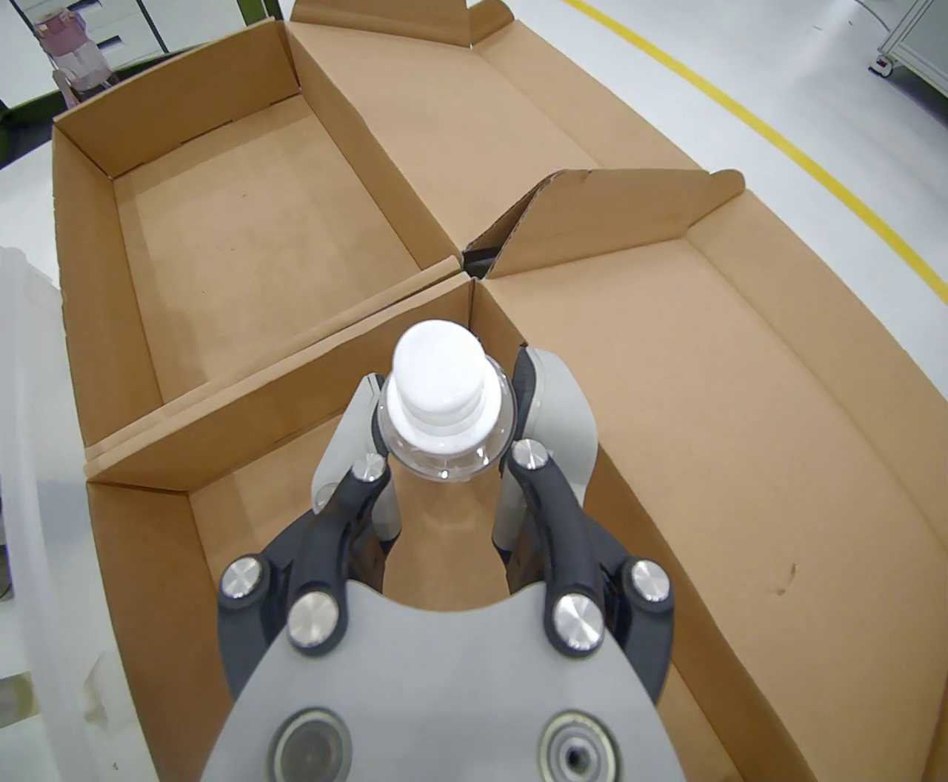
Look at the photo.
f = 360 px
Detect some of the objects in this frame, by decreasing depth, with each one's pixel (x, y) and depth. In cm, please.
- white drawer cabinet: [181, 24]; 123.3 cm
- open cardboard box: [253, 192]; 29.8 cm
- open cardboard box: [765, 440]; 18.0 cm

